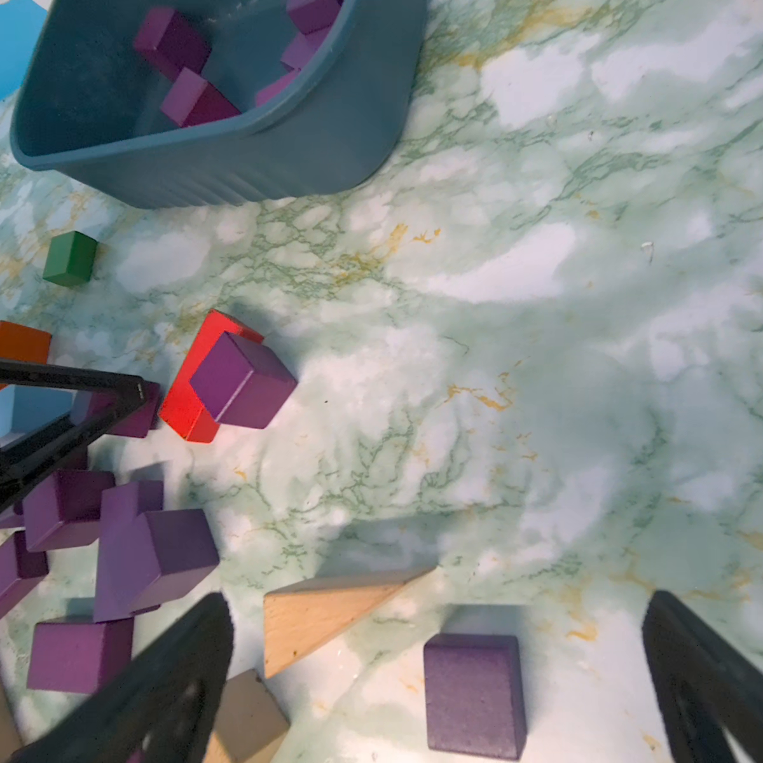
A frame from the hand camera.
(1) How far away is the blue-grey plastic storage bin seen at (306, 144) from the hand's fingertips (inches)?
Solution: 6.9 in
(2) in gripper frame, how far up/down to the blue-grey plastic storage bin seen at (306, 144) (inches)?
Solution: 3.5 in up
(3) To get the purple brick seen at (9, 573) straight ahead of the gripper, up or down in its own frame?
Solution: down
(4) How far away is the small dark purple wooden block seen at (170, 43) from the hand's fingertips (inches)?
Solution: 13.9 in
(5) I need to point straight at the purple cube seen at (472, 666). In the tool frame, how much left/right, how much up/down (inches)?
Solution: 0.6 in right / 2.1 in down
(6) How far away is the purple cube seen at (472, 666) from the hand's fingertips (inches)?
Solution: 2.4 in
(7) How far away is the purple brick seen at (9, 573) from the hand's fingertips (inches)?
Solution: 11.2 in
